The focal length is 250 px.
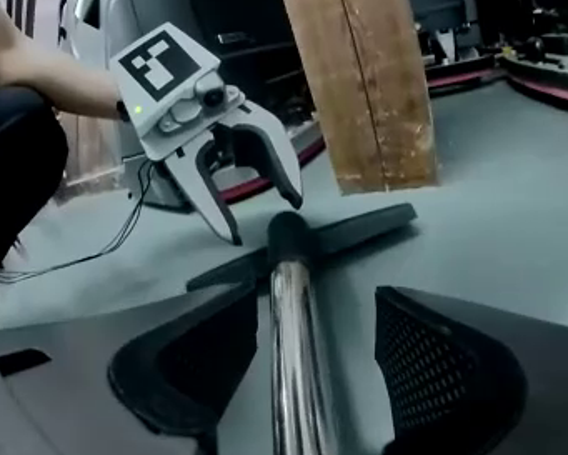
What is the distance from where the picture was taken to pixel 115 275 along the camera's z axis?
1.425 feet

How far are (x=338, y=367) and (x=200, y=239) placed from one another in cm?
31.9

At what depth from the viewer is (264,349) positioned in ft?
0.77

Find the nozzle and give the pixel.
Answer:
(320, 230)

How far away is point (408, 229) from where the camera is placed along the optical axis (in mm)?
283

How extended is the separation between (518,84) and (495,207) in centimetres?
63.7

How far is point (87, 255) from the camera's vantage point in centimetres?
55.2

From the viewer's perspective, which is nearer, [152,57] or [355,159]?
[152,57]

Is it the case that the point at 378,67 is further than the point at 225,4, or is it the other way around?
the point at 225,4

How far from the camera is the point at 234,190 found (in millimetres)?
481

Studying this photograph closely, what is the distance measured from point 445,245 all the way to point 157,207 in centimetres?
64.9

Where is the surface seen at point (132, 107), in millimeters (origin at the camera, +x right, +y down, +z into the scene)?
(-122, -87, 170)

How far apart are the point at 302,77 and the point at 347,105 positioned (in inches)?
12.78

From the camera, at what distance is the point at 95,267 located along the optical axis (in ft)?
1.59

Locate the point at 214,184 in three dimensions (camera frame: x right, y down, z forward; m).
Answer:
(-0.061, -0.036, 0.214)

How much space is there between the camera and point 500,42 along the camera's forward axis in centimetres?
73.2

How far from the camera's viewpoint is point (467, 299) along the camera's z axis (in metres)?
0.19

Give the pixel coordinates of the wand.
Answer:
(288, 382)

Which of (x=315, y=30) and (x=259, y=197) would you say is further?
(x=259, y=197)
